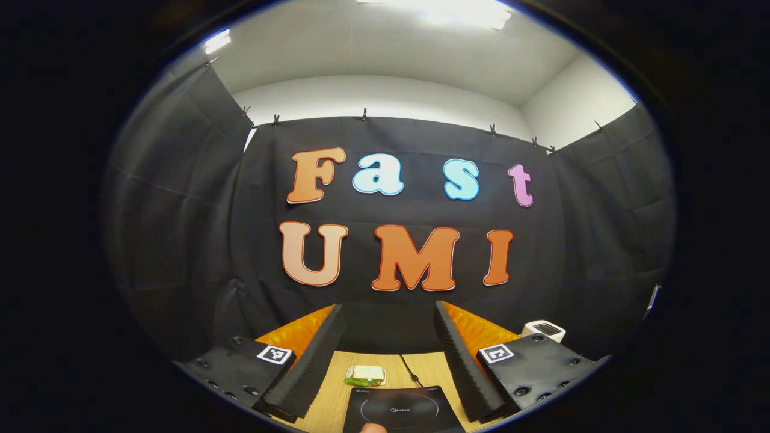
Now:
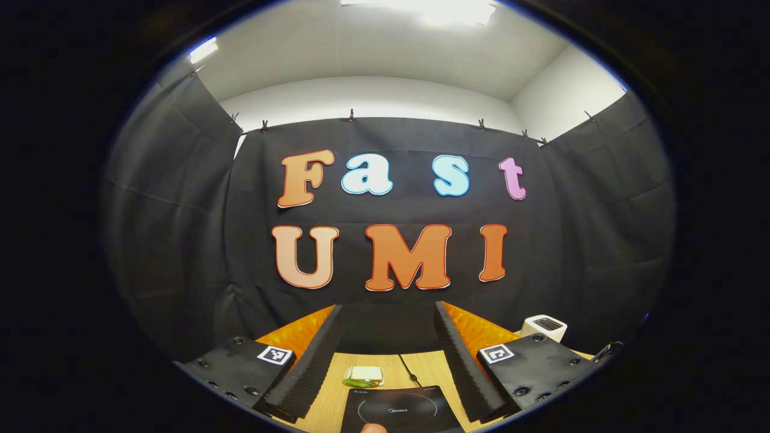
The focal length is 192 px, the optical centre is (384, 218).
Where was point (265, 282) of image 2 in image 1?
[269, 278]
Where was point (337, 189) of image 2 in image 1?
[348, 187]
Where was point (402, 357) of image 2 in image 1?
[403, 357]
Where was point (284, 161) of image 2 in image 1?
[295, 156]
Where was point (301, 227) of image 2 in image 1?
[309, 223]
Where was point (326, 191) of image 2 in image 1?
[337, 189]
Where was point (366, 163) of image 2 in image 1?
[377, 163]
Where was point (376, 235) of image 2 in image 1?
[385, 235]
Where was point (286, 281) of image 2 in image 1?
[292, 277]
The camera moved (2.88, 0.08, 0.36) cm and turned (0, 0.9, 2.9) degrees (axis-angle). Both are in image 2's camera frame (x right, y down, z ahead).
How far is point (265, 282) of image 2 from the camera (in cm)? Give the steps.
Match in image 1: (269, 278)
Lens distortion: too large to triangulate
Depth ≈ 72.4 cm
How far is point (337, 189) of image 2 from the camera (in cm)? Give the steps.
Match in image 1: (348, 187)
Lens distortion: small
Without the rotation = (348, 187) rotated by (0, -0.9, -2.9) degrees = (343, 189)
Parallax in x = 343 − 337 = 6 px, too small to triangulate
Depth ≈ 82.1 cm
